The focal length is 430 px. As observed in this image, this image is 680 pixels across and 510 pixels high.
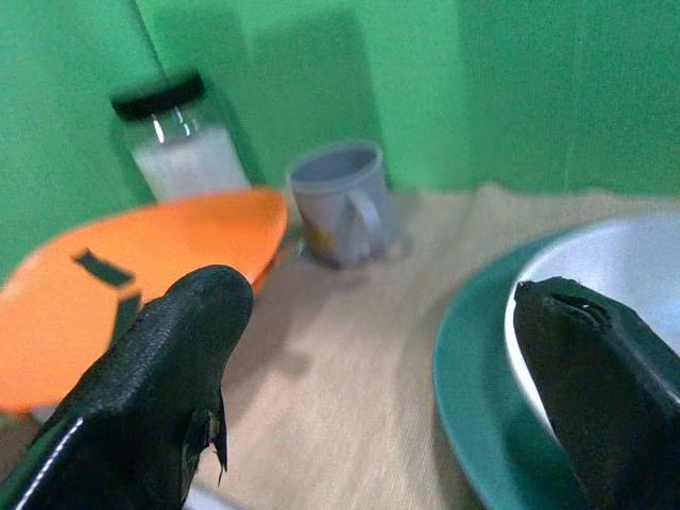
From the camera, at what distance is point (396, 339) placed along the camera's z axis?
29.2 cm

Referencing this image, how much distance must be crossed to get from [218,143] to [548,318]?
45.2cm

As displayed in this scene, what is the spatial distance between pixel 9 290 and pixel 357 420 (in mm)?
305

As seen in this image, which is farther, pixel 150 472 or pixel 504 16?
pixel 504 16

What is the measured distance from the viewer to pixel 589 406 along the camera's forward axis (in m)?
0.07

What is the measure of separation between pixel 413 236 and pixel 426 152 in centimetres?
9.1

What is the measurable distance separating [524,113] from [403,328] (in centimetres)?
20.7

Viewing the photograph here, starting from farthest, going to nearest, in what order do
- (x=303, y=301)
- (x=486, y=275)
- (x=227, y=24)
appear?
(x=227, y=24), (x=303, y=301), (x=486, y=275)

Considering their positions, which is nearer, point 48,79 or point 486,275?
point 486,275

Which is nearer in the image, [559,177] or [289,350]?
[289,350]

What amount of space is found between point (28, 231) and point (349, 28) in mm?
384

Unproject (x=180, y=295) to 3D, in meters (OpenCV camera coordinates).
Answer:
(-0.030, 0.007, 0.078)

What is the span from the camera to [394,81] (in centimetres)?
38.6

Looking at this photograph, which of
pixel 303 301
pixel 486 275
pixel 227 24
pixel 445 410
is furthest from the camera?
pixel 227 24

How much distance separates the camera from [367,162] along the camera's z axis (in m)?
0.37

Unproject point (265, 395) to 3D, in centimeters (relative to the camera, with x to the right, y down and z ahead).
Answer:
(-5.2, 9.0, 28.3)

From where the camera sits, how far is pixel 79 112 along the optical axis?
1.524ft

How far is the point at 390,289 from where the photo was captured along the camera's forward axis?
0.34m

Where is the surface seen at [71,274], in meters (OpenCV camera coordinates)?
(-0.230, 0.014, 0.361)

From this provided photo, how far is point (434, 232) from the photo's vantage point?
0.38m

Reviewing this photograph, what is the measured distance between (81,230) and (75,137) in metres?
0.13

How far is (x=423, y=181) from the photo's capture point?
1.434 feet

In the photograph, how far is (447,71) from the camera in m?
0.36
